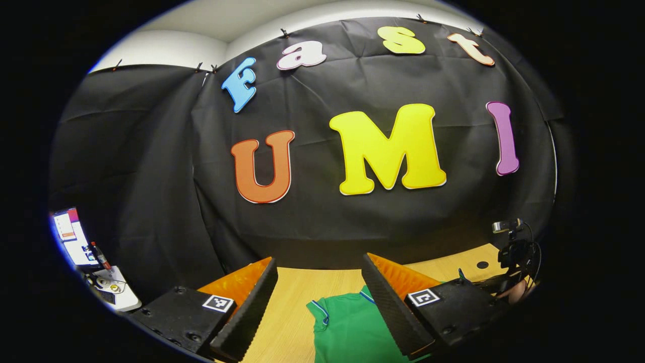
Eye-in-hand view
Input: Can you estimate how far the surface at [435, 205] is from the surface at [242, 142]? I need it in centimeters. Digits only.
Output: 70.5
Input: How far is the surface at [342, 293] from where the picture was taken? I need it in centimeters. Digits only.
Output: 38.2
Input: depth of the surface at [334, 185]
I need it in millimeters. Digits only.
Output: 472
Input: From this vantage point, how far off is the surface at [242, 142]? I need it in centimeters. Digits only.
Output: 54.2
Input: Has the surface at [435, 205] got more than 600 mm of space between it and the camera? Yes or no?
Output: no
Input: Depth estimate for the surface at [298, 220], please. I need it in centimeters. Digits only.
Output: 51.2
